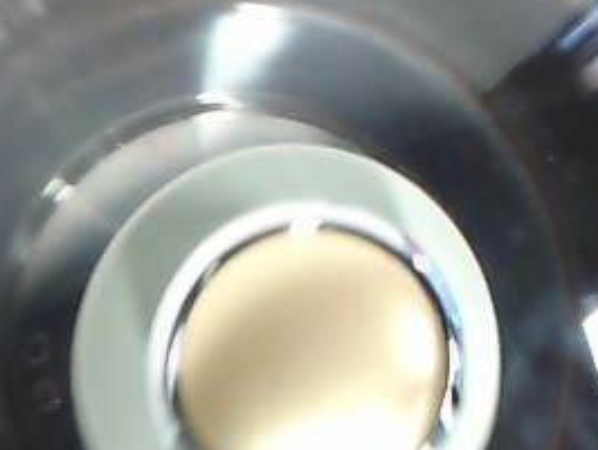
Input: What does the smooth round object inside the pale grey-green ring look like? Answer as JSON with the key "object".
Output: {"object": "knob"}
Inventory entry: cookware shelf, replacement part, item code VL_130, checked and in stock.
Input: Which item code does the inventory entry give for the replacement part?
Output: The item code given is VL_130.
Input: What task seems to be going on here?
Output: Not clear from this close-up
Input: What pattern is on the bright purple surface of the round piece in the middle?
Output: The round piece in the middle isn't purple; it is a plain tan or cream colour.
Input: Could you check which is nearer to the camera, the point at <333, 219> or the point at <93, 41>?
Output: That's the point at <333, 219>.
Input: I'd like the distance from the camera to the knob at <306, 358>. A rough figure will do.
Output: It's roughly 0.15 m from the lens.
